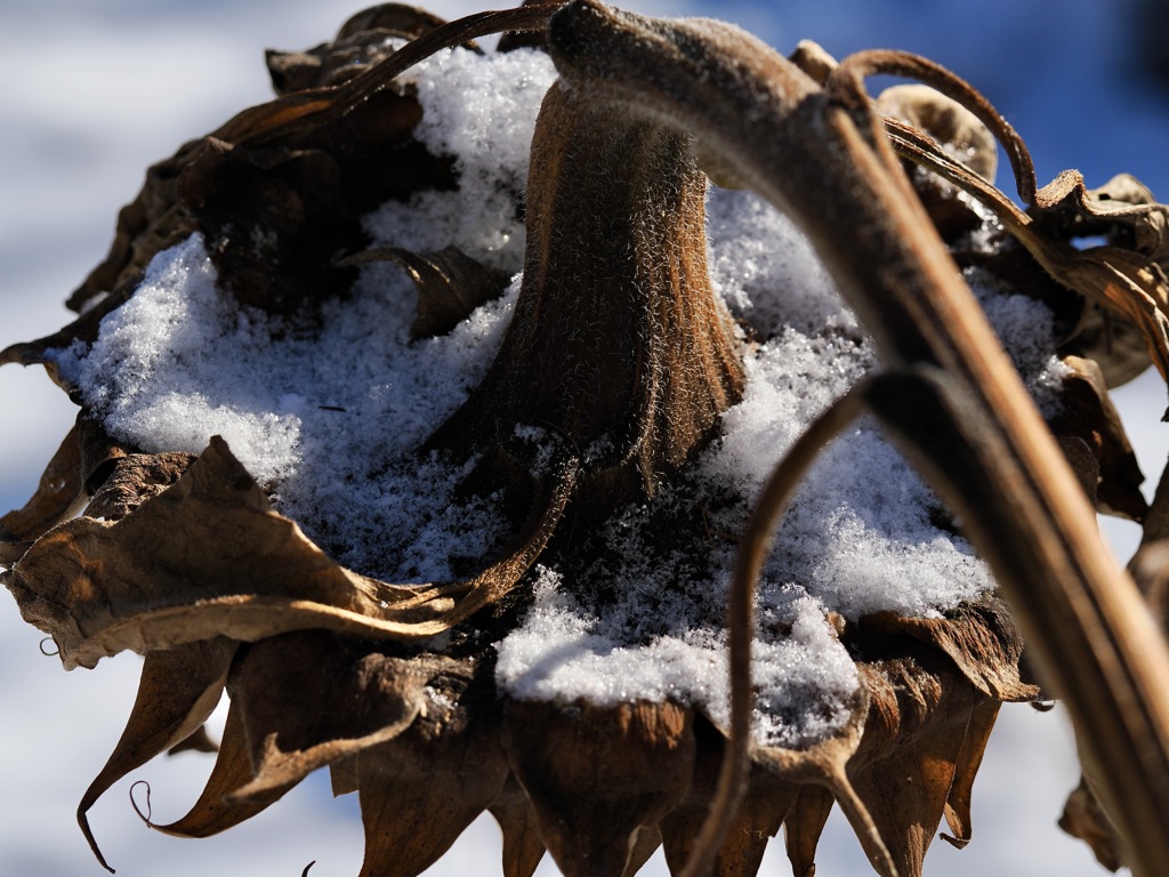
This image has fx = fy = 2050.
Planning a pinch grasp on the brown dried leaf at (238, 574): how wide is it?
The breadth of the brown dried leaf at (238, 574) is about 3 centimetres.

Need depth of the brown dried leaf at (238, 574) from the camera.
The camera sees the brown dried leaf at (238, 574) at a depth of 29 centimetres.

